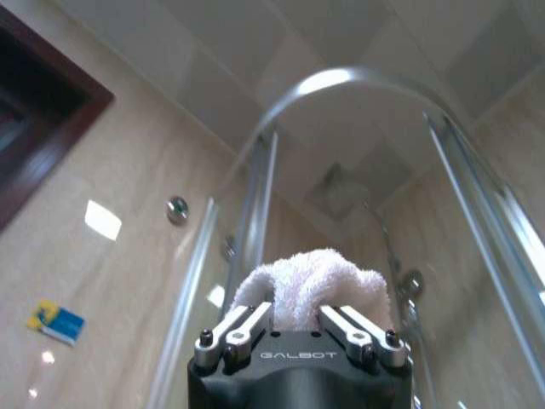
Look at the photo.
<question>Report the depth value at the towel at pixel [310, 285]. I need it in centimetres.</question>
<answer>About 20.0 cm</answer>
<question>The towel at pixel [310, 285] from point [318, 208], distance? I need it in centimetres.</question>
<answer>About 144.4 cm</answer>
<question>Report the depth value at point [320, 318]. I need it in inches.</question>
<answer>About 7.3 in</answer>
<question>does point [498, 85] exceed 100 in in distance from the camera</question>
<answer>No</answer>
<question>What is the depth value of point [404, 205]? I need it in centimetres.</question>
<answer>About 143.3 cm</answer>
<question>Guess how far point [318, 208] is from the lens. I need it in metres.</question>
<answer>About 1.625 m</answer>
